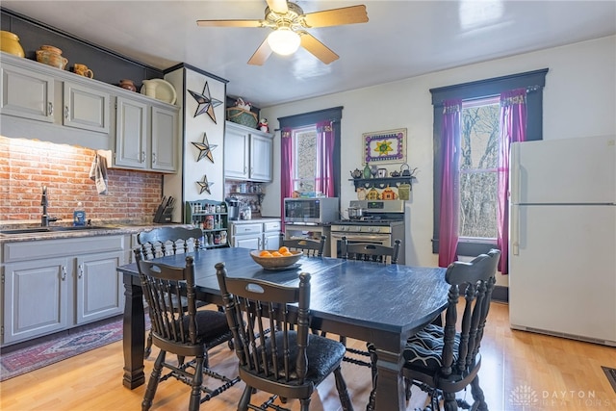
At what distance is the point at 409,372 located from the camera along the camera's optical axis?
56.5 inches

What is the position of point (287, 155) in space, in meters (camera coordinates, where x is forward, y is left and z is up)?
(5.42, 0.35, 0.84)

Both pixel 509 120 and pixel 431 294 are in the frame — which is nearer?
pixel 431 294

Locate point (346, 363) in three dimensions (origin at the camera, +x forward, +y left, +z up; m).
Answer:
(2.42, -0.28, -1.18)

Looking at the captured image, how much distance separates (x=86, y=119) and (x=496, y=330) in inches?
172

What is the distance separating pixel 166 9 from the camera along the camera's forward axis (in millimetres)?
2834

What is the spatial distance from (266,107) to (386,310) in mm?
5050

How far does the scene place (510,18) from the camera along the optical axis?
2943 millimetres

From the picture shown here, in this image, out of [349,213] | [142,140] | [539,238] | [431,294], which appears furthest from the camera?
[349,213]

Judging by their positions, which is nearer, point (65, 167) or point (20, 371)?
point (20, 371)

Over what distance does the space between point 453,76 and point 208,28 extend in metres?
2.96

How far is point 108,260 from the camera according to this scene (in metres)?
3.01

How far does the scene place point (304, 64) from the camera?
155 inches

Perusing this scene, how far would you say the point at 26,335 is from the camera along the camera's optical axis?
2.51 metres

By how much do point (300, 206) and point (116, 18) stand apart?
2.93 meters

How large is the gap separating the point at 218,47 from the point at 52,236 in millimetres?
2430

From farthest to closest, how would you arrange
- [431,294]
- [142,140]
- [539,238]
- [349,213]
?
[349,213] → [142,140] → [539,238] → [431,294]

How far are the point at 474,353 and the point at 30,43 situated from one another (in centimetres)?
421

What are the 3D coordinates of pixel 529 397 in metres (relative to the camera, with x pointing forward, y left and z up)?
(1.97, -1.35, -1.16)

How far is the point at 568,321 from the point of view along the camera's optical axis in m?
2.79

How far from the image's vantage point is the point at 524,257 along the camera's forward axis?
2957 millimetres

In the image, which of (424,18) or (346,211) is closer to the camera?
(424,18)

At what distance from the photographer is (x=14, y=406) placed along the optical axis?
1870 millimetres
